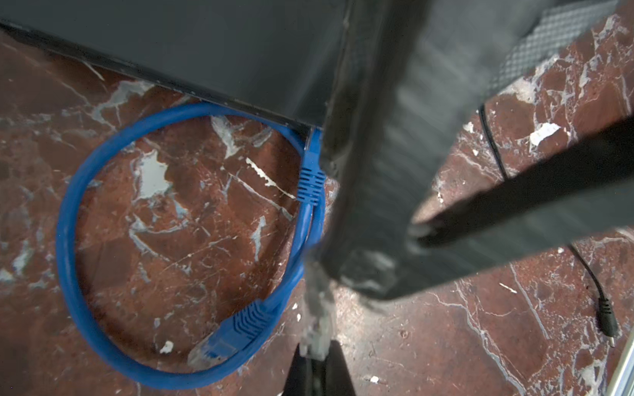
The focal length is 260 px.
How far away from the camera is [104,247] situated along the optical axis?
0.12 meters

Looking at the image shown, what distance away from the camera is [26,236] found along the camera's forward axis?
11.4cm

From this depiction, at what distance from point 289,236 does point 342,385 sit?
79 millimetres

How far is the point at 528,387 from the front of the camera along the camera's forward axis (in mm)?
171

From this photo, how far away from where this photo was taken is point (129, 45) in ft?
0.32

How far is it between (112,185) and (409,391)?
0.19 meters

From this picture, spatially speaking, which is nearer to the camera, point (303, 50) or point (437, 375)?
point (303, 50)

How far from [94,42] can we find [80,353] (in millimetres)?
125

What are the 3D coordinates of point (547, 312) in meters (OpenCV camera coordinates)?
(0.162, 0.075, 0.175)

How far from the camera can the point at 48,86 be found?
11.8 cm

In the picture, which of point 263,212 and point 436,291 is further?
point 436,291

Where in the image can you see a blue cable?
(73, 219)

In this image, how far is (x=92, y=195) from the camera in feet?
0.39

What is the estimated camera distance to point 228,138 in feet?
0.44

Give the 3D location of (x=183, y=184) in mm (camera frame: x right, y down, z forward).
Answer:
(-66, -6, 128)

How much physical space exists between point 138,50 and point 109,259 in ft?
0.28

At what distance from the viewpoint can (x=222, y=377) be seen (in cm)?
11.8

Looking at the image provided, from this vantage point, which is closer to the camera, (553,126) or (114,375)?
(114,375)
